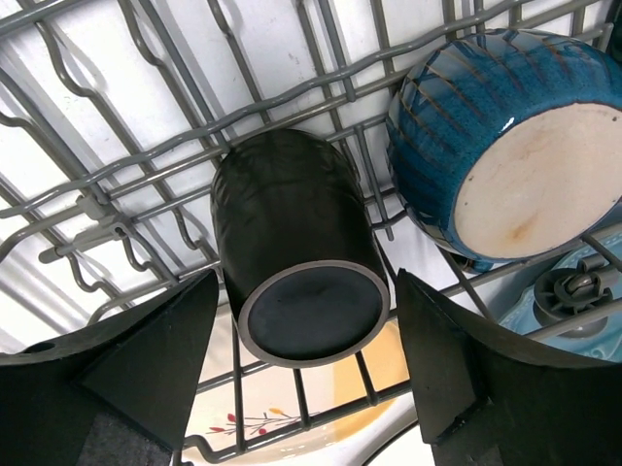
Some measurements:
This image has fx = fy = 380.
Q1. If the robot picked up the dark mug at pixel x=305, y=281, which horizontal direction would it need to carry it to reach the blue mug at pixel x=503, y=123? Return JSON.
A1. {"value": "right"}

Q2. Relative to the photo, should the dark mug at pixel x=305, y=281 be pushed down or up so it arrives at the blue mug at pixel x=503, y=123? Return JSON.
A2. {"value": "up"}

